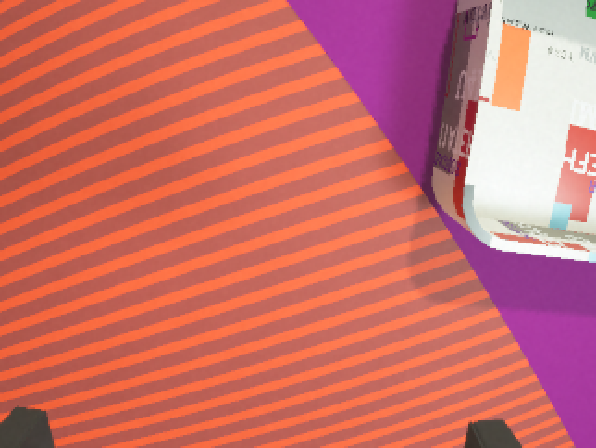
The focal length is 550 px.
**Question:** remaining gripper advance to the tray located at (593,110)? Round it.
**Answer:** 0.13 m.

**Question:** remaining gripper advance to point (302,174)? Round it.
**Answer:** 0.13 m.

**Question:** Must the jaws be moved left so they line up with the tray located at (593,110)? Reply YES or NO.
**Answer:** NO.

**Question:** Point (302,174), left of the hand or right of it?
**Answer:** Right.

